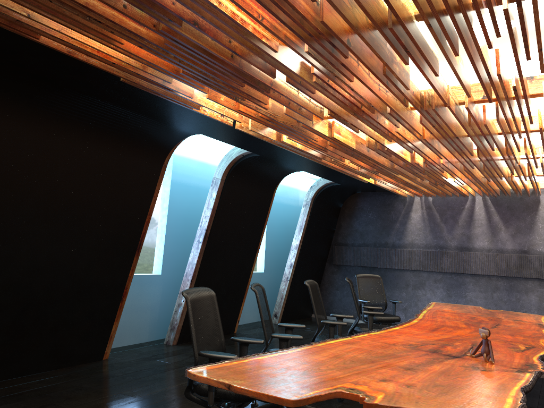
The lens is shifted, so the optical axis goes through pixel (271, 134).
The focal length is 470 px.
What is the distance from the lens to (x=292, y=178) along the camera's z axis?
1224 centimetres

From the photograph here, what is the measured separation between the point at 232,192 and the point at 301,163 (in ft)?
4.21

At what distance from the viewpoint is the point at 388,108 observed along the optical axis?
4496 millimetres

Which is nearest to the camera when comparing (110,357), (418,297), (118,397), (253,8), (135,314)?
(253,8)

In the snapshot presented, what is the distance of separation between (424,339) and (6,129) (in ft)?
15.1

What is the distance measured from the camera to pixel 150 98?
489 centimetres

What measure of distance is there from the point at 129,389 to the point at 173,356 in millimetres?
1679

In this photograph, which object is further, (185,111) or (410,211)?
(410,211)

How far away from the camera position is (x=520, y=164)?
21.6 ft

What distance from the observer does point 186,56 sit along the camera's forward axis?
341cm

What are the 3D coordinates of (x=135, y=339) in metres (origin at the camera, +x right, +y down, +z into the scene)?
(-2.16, 3.26, 7.40)

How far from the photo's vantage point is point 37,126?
16.3 ft

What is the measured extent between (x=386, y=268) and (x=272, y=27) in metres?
9.12

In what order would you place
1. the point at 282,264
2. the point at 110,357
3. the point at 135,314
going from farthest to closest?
the point at 282,264 > the point at 135,314 > the point at 110,357

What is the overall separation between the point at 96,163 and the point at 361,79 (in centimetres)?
354

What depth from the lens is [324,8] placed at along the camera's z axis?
2820 mm

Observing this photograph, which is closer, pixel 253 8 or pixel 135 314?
pixel 253 8

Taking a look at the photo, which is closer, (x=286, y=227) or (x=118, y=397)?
(x=118, y=397)

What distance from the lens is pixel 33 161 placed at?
197 inches

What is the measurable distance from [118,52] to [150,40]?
0.51m

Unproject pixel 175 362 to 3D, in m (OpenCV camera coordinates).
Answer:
(-1.33, 3.12, 6.38)

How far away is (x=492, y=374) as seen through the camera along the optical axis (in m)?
3.21

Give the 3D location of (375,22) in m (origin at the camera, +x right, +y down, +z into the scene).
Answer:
(0.62, -0.66, 2.76)
